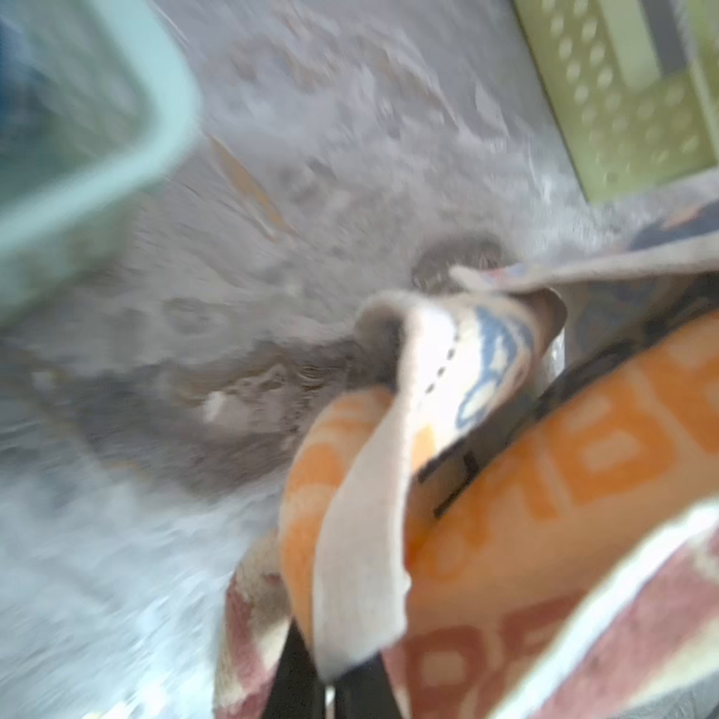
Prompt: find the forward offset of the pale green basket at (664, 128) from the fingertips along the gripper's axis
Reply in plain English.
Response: The approach-axis offset between the TCP and the pale green basket at (664, 128) is 230 millimeters.

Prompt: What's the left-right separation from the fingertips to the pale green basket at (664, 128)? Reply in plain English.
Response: The side-to-side move that centers the gripper on the pale green basket at (664, 128) is 216 millimeters to the right.

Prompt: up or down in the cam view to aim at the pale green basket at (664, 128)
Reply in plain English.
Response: To point straight at the pale green basket at (664, 128), the robot's hand shifts in its camera picture up.

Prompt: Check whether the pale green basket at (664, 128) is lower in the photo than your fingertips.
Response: No.

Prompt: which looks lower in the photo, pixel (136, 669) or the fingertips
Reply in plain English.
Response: In the photo, pixel (136, 669) appears lower than the fingertips.

